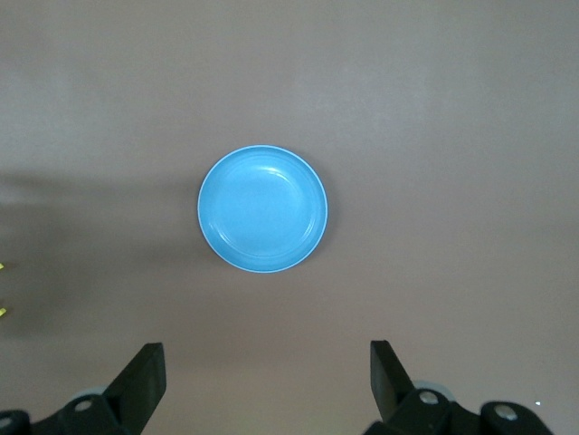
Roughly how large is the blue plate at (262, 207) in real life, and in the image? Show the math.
True span ≈ 19.5 cm
Edges: (198, 208), (327, 208)
Apparent span = 327 - 198 = 129 px
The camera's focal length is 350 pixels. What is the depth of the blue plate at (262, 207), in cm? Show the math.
Distance from the camera = focal length * true span / apparent span = 350 * 19.5 / 129 = 52.9 cm
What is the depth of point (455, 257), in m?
0.568
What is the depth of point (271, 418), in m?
0.637
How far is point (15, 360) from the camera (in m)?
0.619
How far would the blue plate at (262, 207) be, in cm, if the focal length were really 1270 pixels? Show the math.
Distance from the camera = focal length * true span / apparent span = 1270 * 19.5 / 129 = 192.0 cm
